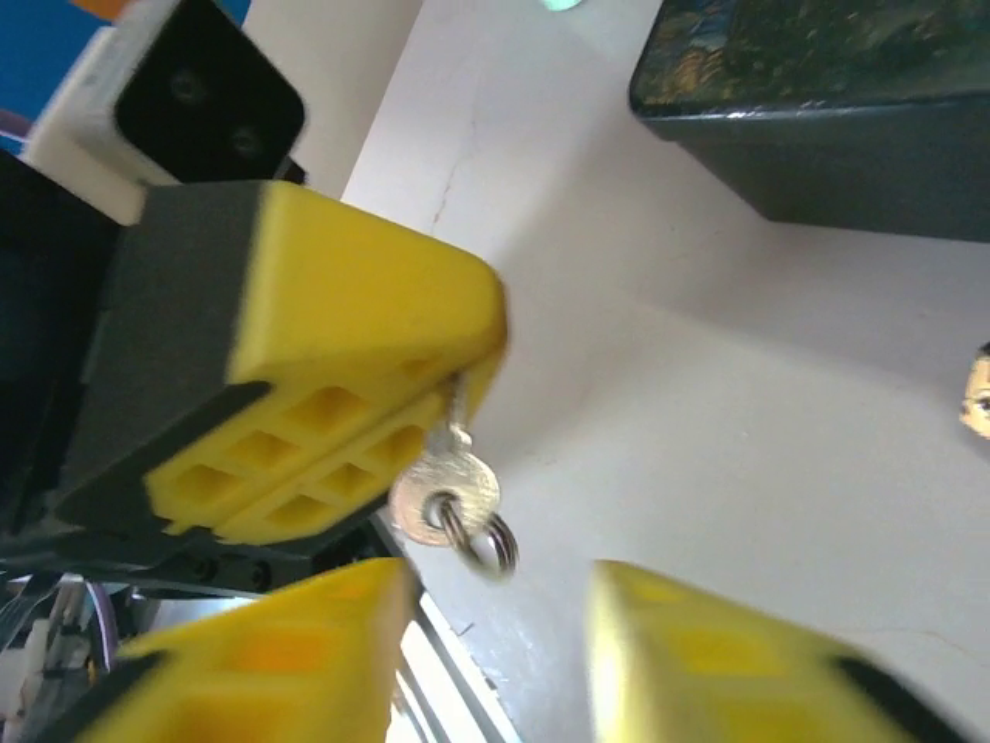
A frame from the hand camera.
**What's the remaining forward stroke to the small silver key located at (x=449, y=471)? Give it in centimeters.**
1.4 centimeters.

